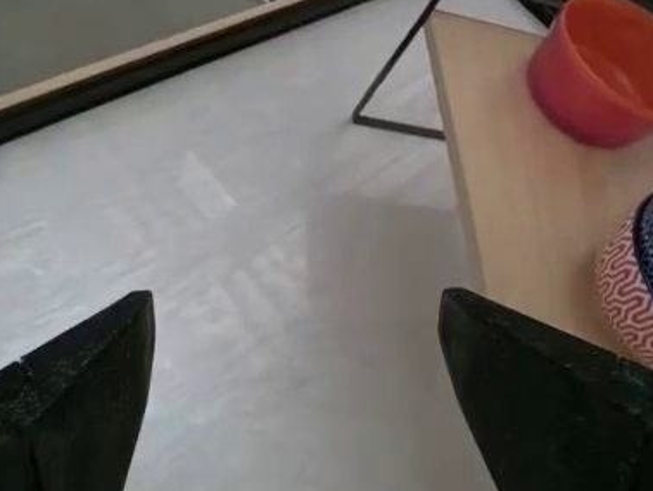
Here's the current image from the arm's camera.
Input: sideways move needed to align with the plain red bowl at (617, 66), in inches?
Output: 10.9 in to the right
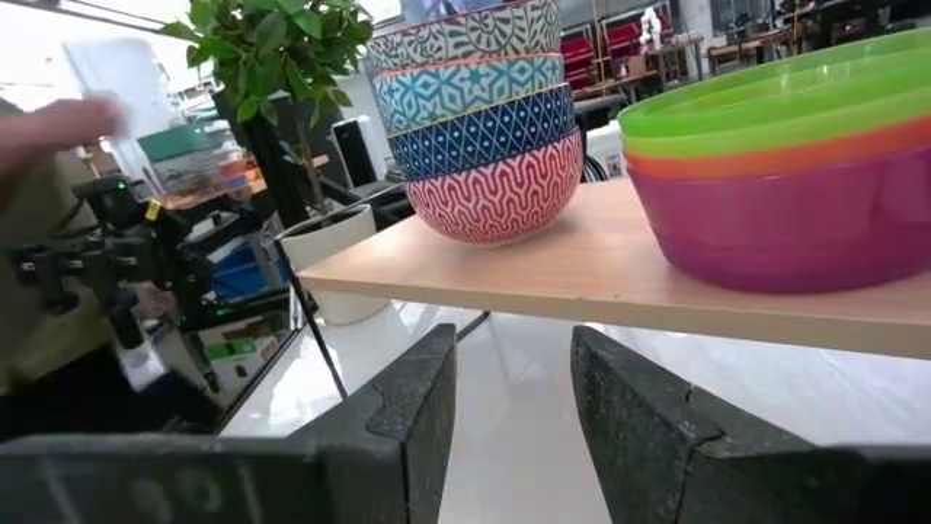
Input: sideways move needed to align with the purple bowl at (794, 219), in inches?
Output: 3.9 in to the right
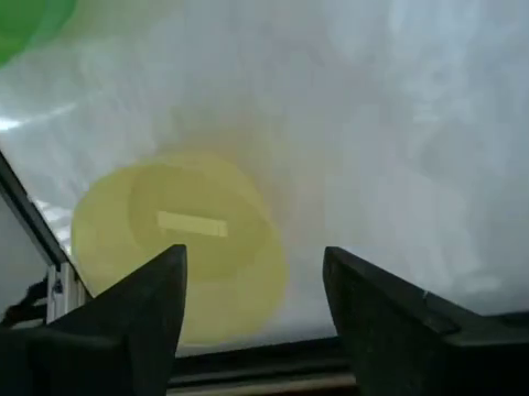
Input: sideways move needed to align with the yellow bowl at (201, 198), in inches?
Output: 0.9 in to the left
